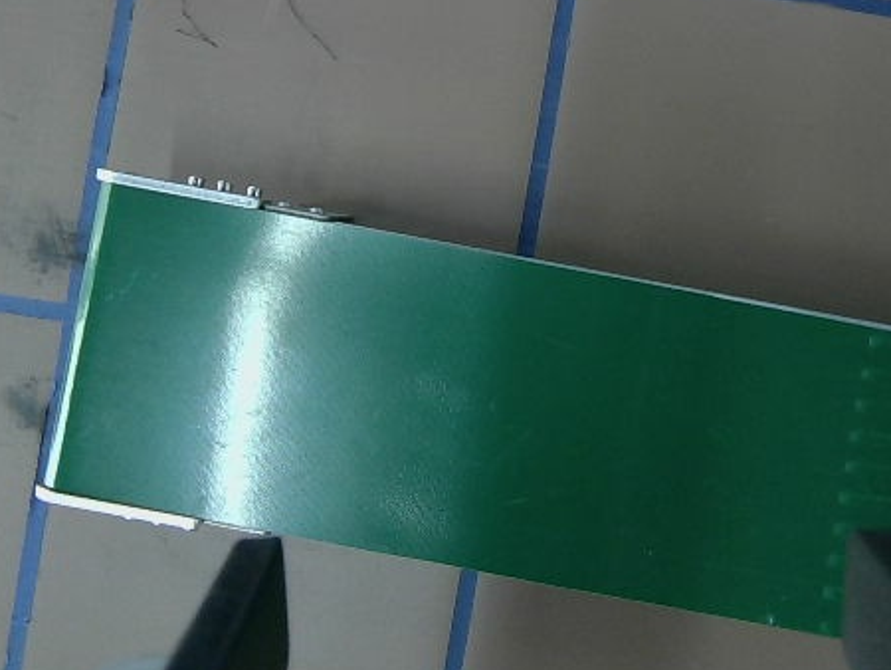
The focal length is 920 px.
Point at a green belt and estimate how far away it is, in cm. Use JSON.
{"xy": [290, 375], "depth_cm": 43.7}
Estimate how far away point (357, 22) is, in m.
0.510
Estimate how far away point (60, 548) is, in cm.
50.8
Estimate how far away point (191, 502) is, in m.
0.436
